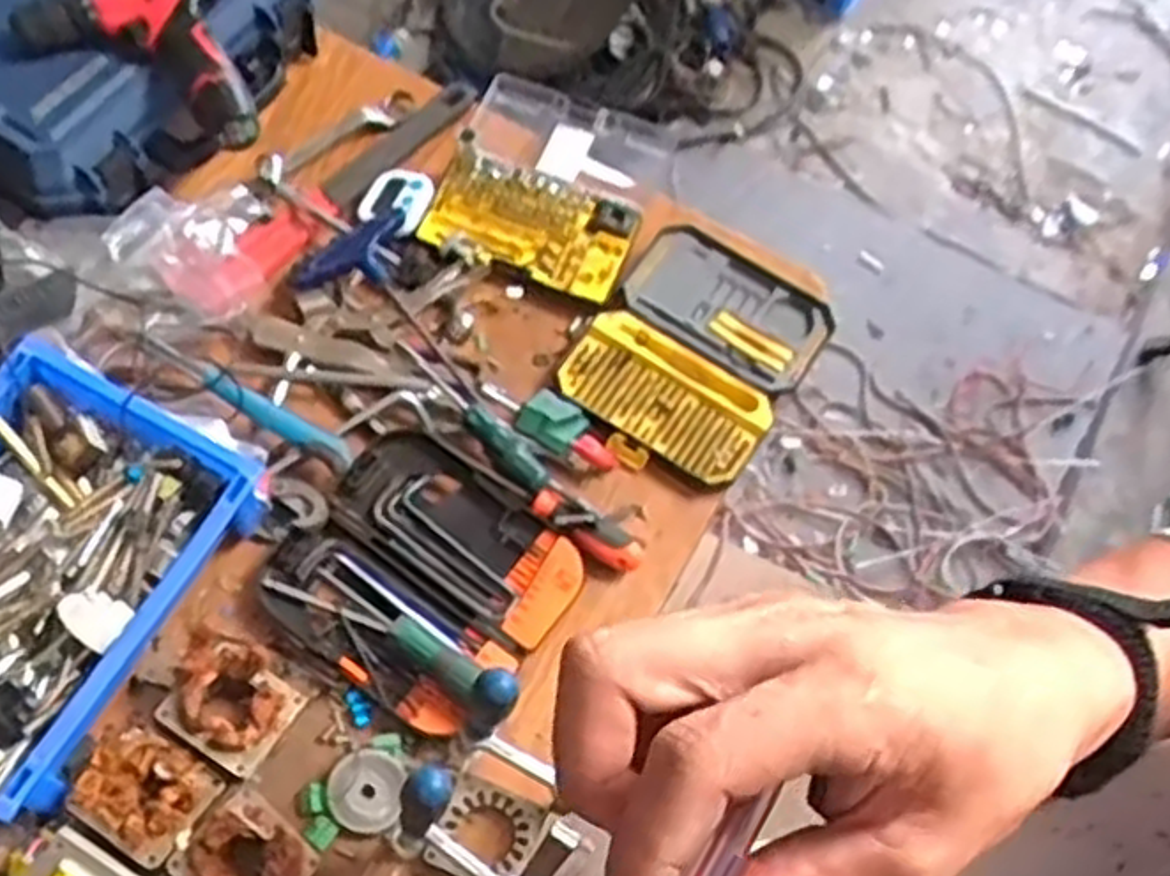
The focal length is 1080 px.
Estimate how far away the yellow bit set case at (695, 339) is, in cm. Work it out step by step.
Endpoints: (754, 253), (631, 438)
Actual span: about 20.2 cm
Span in the image = sqrt((754 - 631)^2 + (438 - 253)^2) = 222 px
Depth = focal length * actual span / span in the image = 1080 * 20.2 / 222 = 98.3 cm
